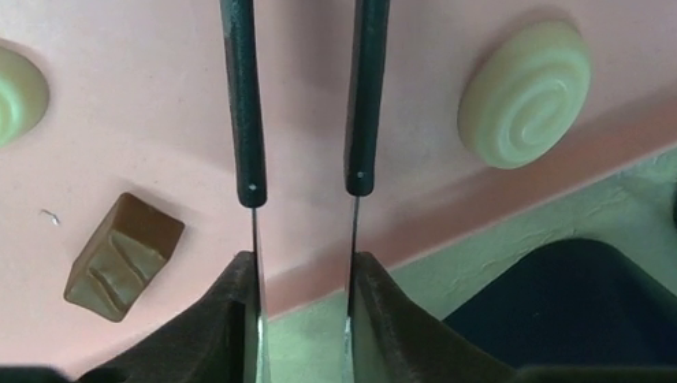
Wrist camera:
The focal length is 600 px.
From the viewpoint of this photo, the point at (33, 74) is 0.14 m away.
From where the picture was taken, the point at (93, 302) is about 0.17 m away.
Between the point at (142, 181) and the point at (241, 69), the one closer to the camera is the point at (241, 69).
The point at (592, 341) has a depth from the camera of 0.16 m.
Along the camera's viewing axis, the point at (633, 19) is 0.15 m out.
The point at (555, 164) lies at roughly 0.16 m from the camera.
